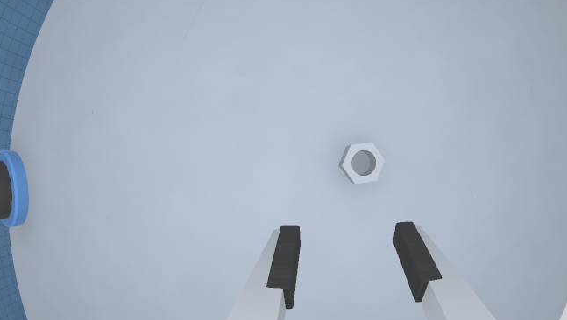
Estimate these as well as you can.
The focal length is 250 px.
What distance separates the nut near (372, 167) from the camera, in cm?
16.2

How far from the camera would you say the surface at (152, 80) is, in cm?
17.6

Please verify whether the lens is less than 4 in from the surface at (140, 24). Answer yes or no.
no

